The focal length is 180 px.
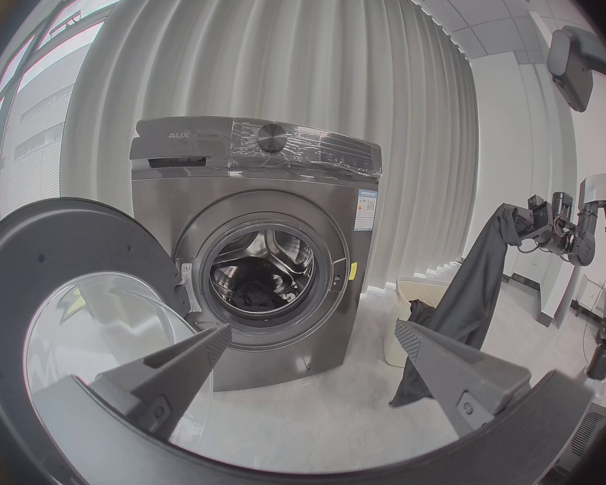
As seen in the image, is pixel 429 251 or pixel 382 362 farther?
pixel 429 251

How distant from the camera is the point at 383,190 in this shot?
988 millimetres

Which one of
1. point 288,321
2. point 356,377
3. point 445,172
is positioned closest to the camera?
point 288,321

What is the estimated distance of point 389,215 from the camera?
1.109 meters

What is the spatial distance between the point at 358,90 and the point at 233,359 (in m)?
1.315

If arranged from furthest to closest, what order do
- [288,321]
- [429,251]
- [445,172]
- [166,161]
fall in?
[429,251]
[445,172]
[288,321]
[166,161]

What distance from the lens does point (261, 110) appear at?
0.704m

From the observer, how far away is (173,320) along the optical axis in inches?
8.65

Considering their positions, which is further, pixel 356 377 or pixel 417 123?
pixel 417 123

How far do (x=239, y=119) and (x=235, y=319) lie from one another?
49.0cm

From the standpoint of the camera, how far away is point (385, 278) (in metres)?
1.234

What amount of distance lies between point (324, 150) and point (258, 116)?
0.573 m

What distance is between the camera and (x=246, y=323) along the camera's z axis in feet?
1.538

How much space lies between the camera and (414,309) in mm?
519

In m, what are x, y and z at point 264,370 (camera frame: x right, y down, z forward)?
(-0.132, 0.437, 0.515)

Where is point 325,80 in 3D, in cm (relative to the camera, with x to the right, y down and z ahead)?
(10.3, -79.2, 65.7)

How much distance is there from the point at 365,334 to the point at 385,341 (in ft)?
0.454

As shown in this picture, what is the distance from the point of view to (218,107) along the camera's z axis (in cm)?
58.4

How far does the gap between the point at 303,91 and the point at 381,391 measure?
4.508 feet

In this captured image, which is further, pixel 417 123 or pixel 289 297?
pixel 417 123

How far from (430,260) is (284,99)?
1762 millimetres

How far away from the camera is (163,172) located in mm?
275

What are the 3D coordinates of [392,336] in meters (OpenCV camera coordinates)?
(0.382, 0.411, 0.655)
